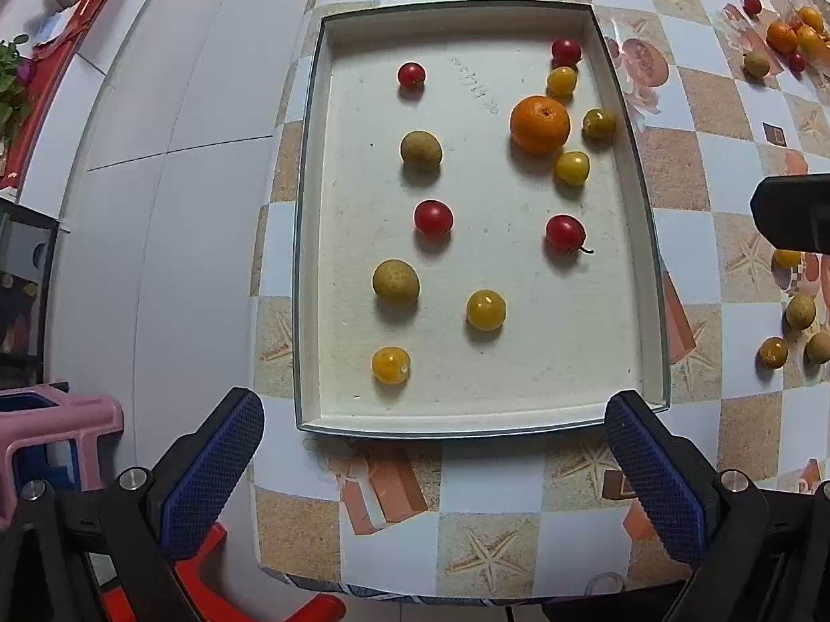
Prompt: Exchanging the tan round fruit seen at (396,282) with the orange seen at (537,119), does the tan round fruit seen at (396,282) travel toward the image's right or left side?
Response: Right

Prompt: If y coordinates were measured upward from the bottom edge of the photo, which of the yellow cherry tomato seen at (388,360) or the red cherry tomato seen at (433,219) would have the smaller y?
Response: The yellow cherry tomato

